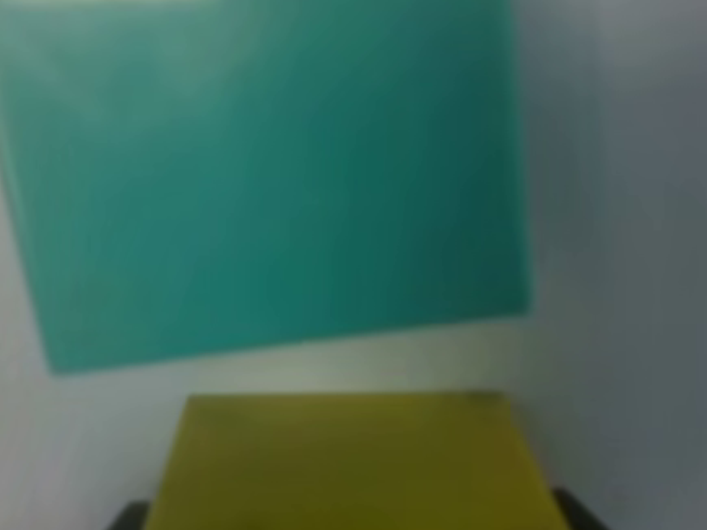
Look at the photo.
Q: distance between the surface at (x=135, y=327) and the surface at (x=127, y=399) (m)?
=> Roughly 0.009 meters
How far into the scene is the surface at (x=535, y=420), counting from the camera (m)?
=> Roughly 0.130 meters
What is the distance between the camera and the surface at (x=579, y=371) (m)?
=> Roughly 0.127 meters
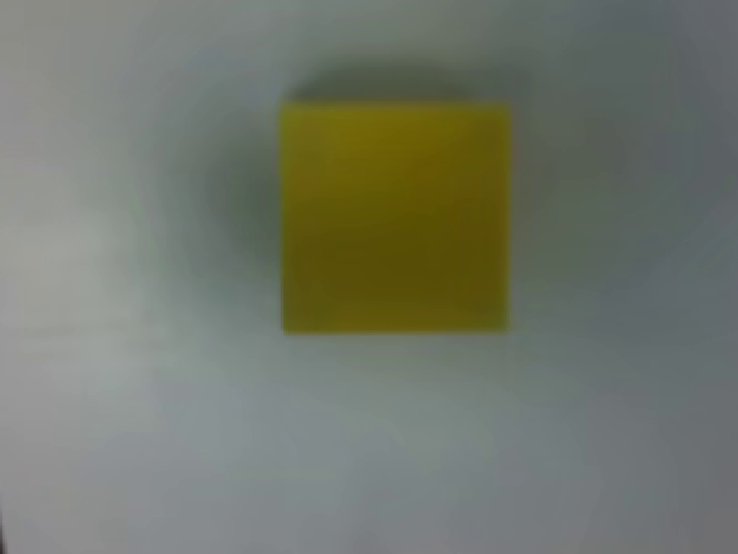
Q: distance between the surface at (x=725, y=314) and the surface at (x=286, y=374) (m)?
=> Roughly 0.082 meters
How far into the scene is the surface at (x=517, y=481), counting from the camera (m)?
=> Roughly 0.190 meters
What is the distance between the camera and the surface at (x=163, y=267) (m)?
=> Roughly 0.178 meters
